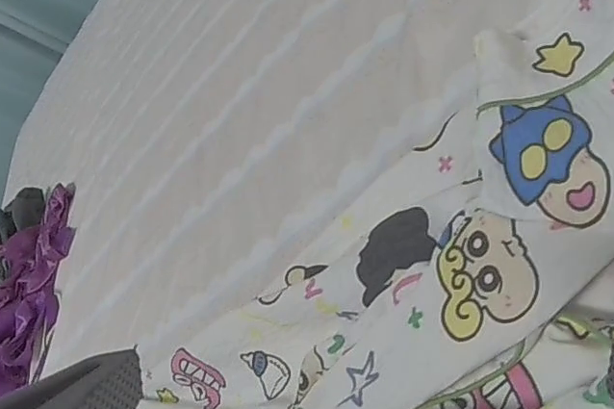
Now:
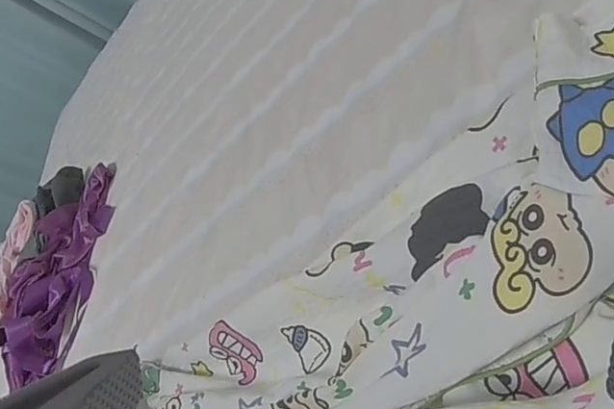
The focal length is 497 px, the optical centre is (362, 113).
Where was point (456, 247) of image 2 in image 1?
[404, 274]
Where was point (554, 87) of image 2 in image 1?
[496, 107]
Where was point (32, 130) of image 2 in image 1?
out of view
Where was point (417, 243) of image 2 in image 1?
[365, 270]
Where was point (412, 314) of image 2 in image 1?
[364, 341]
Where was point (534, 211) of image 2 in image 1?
[479, 237]
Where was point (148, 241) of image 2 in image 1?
[109, 264]
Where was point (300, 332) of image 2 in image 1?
[260, 357]
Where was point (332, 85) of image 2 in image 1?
[281, 101]
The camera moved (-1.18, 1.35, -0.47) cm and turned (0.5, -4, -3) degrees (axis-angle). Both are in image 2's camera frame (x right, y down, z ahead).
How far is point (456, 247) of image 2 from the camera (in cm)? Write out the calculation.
In image 1: (404, 274)
Lens distortion: small
With the camera's turn undone = (404, 274) rotated by (-0.5, 4, 3) degrees = (431, 283)
Shift in y = 283 − 247 = 36 px
Pixels from centre = 283 − 113 = 170 px
Depth = (focal length × move down − pixels from centre × move ahead) / shift = (497 × 1.35 − 170 × (-0.47)) / 36 = (670.95 − (-79.9)) / 36 = 750.85 / 36 = 20.9 cm
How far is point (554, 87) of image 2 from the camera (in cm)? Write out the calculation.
In image 1: (496, 107)
Lens distortion: too large to triangulate
Estimated depth ≈ 19.8 cm
